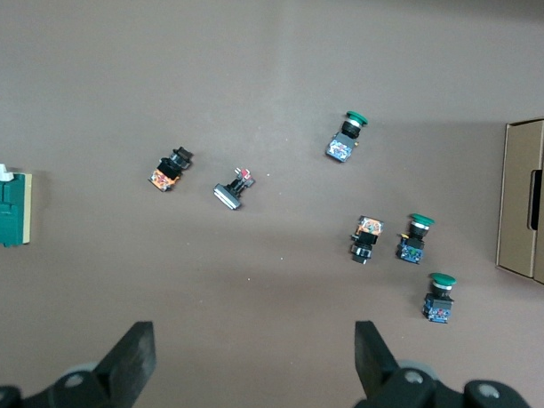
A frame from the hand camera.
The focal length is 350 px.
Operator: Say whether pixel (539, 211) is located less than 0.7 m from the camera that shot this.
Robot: yes
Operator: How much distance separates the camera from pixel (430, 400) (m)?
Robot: 0.095 m
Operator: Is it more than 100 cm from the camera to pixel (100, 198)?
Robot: no
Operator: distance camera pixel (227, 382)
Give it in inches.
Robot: 24.2 in
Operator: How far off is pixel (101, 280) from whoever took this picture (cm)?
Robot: 60.6 cm
